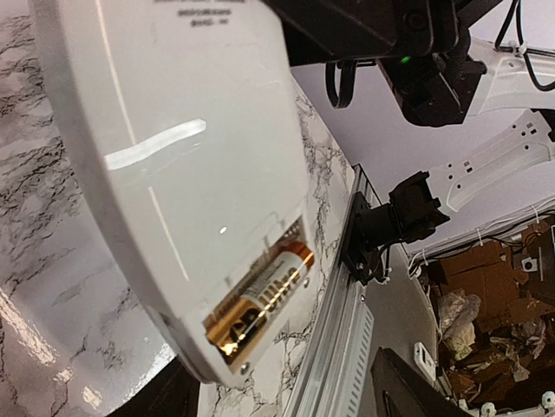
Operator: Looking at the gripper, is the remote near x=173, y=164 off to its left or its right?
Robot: Left.
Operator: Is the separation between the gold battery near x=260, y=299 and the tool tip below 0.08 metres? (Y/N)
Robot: Y.
